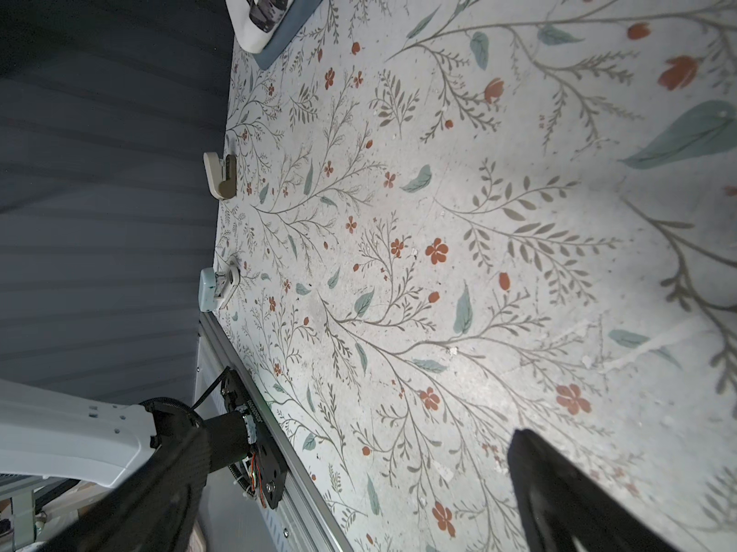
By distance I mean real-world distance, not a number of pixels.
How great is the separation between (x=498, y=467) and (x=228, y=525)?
0.578 m

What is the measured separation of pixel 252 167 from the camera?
0.425m

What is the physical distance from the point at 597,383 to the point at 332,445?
0.791 ft

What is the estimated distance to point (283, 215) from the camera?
0.365 m

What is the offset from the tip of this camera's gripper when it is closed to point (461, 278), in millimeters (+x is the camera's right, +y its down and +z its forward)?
(62, -47, 102)

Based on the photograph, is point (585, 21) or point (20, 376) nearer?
point (585, 21)

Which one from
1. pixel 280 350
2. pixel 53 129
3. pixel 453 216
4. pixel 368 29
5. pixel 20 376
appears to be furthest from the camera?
pixel 20 376

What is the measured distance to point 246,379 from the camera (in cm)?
47.2

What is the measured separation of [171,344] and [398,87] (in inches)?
25.95

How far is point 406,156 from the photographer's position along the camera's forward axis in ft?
0.741

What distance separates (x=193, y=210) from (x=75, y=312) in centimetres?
24.9

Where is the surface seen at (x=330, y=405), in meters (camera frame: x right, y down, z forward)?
(-0.038, 0.120, 0.307)

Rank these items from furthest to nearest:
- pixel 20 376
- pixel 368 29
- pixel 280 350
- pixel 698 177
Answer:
pixel 20 376 → pixel 280 350 → pixel 368 29 → pixel 698 177

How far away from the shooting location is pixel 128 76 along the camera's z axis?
0.453 metres

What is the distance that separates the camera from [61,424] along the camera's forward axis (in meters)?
0.274

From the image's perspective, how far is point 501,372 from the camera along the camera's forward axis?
7.11 inches

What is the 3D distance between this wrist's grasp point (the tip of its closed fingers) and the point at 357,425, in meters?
0.198

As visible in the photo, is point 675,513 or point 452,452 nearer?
point 675,513

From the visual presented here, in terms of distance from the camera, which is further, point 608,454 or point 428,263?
point 428,263

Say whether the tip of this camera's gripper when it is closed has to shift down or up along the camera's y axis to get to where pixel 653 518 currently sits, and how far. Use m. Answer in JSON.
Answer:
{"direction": "down", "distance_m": 0.047}

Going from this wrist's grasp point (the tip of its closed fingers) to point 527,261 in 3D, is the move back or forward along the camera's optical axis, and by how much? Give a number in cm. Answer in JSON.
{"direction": "forward", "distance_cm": 7.3}

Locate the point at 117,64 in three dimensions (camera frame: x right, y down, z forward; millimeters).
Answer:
(-371, -293, 440)

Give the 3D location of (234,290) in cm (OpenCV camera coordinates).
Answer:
(-21.5, 2.2, 49.1)

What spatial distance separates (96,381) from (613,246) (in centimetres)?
78.6

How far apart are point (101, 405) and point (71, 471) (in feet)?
0.182

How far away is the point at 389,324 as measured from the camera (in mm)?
245

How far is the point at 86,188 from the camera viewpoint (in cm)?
46.7
